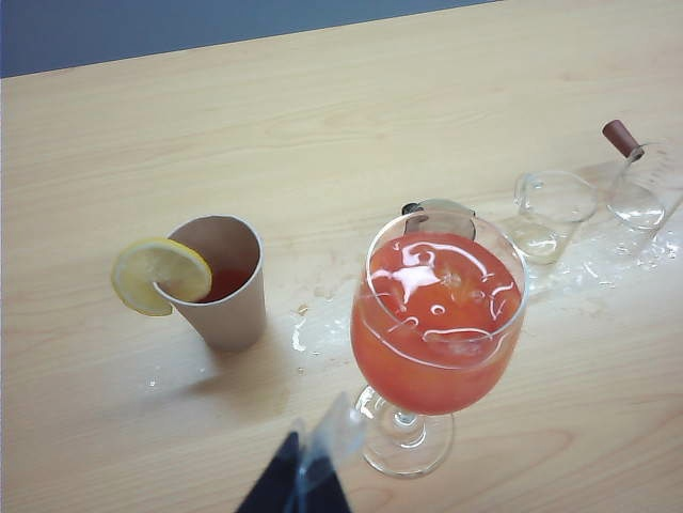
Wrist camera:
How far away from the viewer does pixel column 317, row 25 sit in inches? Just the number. 26
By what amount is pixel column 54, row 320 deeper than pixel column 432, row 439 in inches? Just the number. 2
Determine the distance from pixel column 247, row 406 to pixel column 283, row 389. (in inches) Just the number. 1
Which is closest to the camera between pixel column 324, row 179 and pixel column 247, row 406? pixel column 247, row 406
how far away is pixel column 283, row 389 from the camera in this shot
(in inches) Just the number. 15
